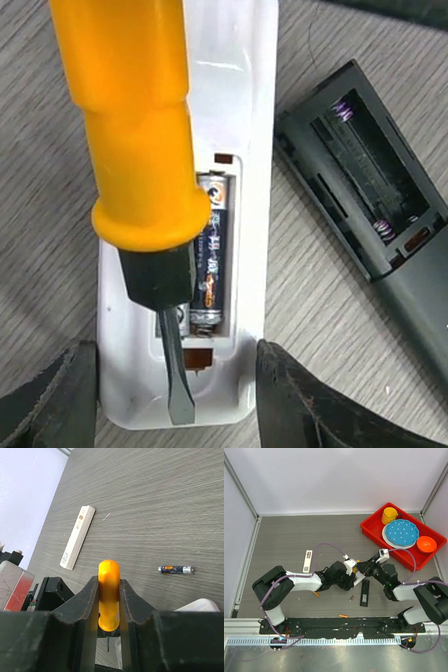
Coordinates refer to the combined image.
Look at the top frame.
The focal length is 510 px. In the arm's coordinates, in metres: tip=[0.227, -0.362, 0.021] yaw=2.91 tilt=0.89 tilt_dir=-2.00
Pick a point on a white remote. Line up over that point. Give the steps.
White remote: pixel (230, 70)
Where the gripper would land: (178, 354)
Error right in the picture ≈ 0.010 m
Error up in the picture ≈ 0.078 m
Picture right, in the arm's axes = (cos(yaw), sin(yaw)) = (cos(2.91), sin(2.91)) = (-0.973, 0.230)
Picture up, in the arm's axes = (-sin(yaw), cos(yaw)) = (-0.230, -0.973)
Move = error right × picture right + error up × picture up = 0.010 × (-0.973, 0.230) + 0.078 × (-0.230, -0.973) = (-0.028, -0.074) m
Goal = tip + move = (0.227, -0.362) + (-0.028, -0.074) = (0.199, -0.436) m
Length of the move = √((-0.028)² + (-0.074)²) = 0.079 m
Already lined up (within 0.02 m)? 0.079 ≥ 0.02, so no
